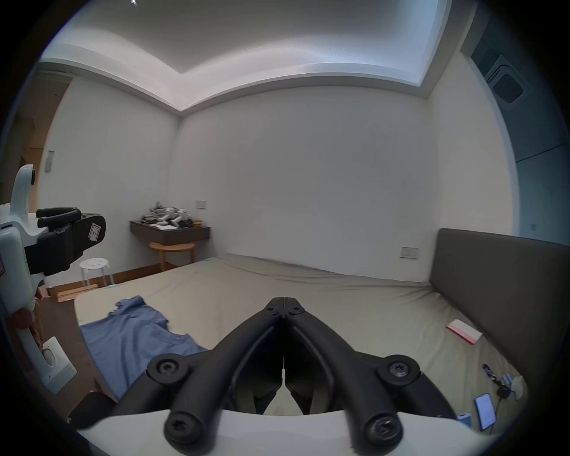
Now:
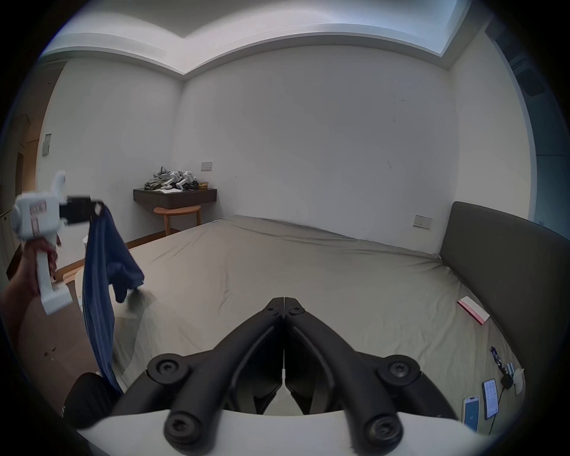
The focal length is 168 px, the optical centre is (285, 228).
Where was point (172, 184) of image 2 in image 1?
[167, 221]
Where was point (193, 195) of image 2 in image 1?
[187, 233]
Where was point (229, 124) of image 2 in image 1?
[223, 165]
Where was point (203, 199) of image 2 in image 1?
[197, 236]
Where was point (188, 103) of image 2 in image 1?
[184, 141]
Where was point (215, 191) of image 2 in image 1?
[208, 229]
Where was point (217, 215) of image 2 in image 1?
[210, 253]
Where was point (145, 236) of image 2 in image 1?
[141, 268]
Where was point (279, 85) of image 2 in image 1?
[270, 128]
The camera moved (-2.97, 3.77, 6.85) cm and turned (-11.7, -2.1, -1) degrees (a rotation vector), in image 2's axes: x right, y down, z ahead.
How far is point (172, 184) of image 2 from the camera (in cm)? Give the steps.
In image 1: (167, 221)
Lens distortion: too large to triangulate
Estimated depth ≈ 147.6 cm
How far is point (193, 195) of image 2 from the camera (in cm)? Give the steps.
In image 1: (187, 233)
Lens distortion: too large to triangulate
Estimated depth ≈ 142.6 cm
